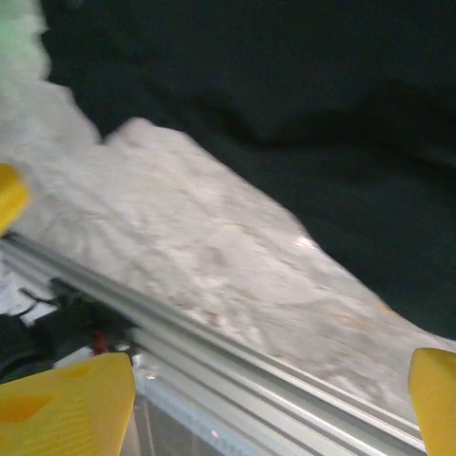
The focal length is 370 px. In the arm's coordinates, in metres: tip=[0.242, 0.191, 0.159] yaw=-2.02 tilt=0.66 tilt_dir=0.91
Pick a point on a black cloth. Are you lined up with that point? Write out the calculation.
Black cloth: at (404, 123)
Where the gripper would land if it went straight down: (419, 233)
Gap right in the picture ≈ -0.016 m
Gap up in the picture ≈ 0.053 m
Picture right, in the arm's axes = (cos(yaw), sin(yaw)) = (cos(-2.02), sin(-2.02)) = (-0.434, -0.901)
Picture up, in the arm's axes = (-sin(yaw), cos(yaw)) = (0.901, -0.434)
Move = gap right × picture right + gap up × picture up = -0.016 × (-0.434, -0.901) + 0.053 × (0.901, -0.434) = (0.055, -0.009) m
Target = tip + move = (0.242, 0.191) + (0.055, -0.009) = (0.297, 0.182) m
Distance to move = √(0.055² + (-0.009)²) = 0.056 m
Lined up (within 0.02 m)? 0.056 ≥ 0.02, so no
